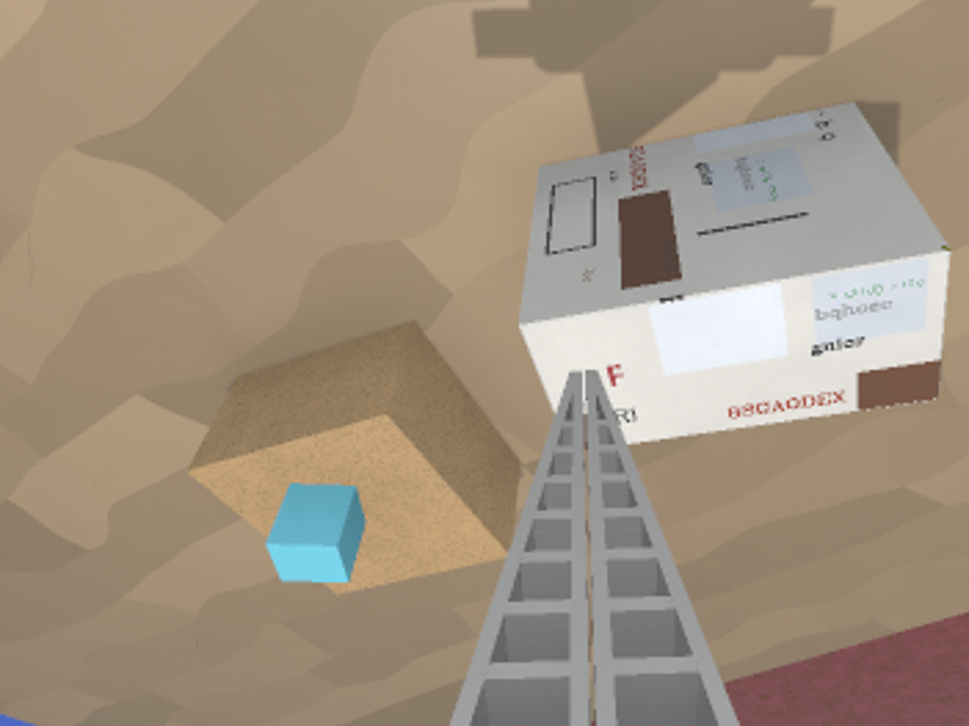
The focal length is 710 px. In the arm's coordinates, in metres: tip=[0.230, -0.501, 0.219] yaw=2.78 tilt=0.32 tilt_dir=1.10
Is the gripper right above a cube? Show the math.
Cube: pixel (316, 534)
Spot straight below the gripper: (589, 139)
Error right in the picture ≈ -0.122 m
Error up in the picture ≈ -0.148 m
Picture right, in the arm's axes = (cos(yaw), sin(yaw)) = (cos(2.78), sin(2.78)) = (-0.935, 0.354)
Picture up, in the arm's axes = (-sin(yaw), cos(yaw)) = (-0.354, -0.935)
Move = error right * picture right + error up * picture up = -0.122 * (-0.935, 0.354) + (-0.148) * (-0.354, -0.935) = (0.166, 0.095) m
Target = tip + move = (0.230, -0.501) + (0.166, 0.095) = (0.396, -0.406) m
Distance to move = sqrt(0.166^2 + 0.095^2) = 0.191 m
Lined up (within 0.02 m)? 0.191 >= 0.02, so no
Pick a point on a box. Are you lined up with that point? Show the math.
Box: pixel (738, 277)
Spot straight below the gripper: (589, 139)
Error right in the picture ≈ 0.046 m
Error up in the picture ≈ 0.003 m
Picture right, in the arm's axes = (cos(yaw), sin(yaw)) = (cos(2.78), sin(2.78)) = (-0.935, 0.354)
Picture up, in the arm's axes = (-sin(yaw), cos(yaw)) = (-0.354, -0.935)
Move = error right * picture right + error up * picture up = 0.046 * (-0.935, 0.354) + 0.003 * (-0.354, -0.935) = (-0.044, 0.013) m
Target = tip + move = (0.230, -0.501) + (-0.044, 0.013) = (0.186, -0.488) m
Distance to move = sqrt((-0.044)^2 + 0.013^2) = 0.046 m
Lined up (within 0.02 m)? 0.046 >= 0.02, so no
